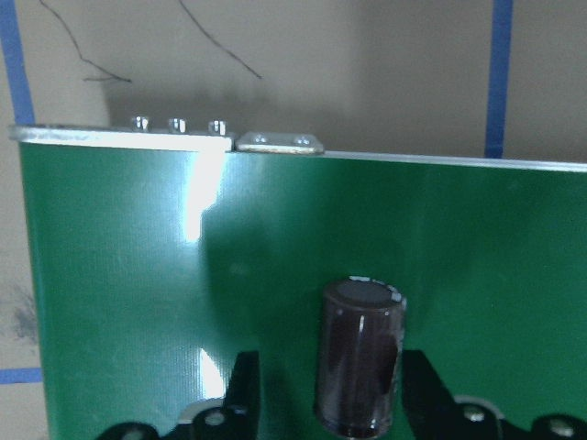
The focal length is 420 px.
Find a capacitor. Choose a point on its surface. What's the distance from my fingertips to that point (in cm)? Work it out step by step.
Where the fingertips would meet: at (328, 373), depth: about 16.0 cm
Capacitor: at (359, 359), depth: about 14.5 cm
Forward = object depth - fingertip depth = 14.5 - 16.0 = -1.5 cm
Right of the fingertips: about 0.9 cm
Down from the fingertips: about -1.1 cm
Distance = sqrt(forward^2 + right^2 + down^2) = sqrt((-1.5)^2 + 0.9^2 + (-1.1)^2) = 2.1 cm
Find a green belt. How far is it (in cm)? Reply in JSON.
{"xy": [119, 258], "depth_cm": 16.2}
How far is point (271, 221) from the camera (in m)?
0.161
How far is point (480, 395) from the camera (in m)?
0.180
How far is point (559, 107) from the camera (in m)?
0.221
